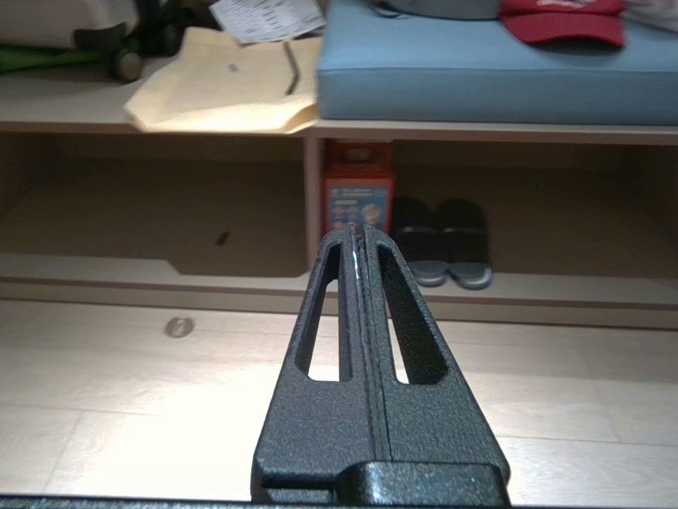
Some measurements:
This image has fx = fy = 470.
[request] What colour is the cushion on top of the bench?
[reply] The cushion is light blue.
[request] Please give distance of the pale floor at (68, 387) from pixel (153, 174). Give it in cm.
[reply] 61.6
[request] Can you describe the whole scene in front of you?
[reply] My black gripper points towards a low wooden bench with open compartments, standing on a pale floor. On top are a padded cushion with caps on it, a tan sheet or bag and some printed paper, while a box and a pair of dark slippers sit in the compartment below. A small round object lies on the floor to the left.
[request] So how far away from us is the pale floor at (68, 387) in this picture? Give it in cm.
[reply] 84.5
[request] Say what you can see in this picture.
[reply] I can see a low bench with open compartments on a pale floor, with some items on and inside it, and my dark gripper in front.
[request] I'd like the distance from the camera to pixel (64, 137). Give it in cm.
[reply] 126.5
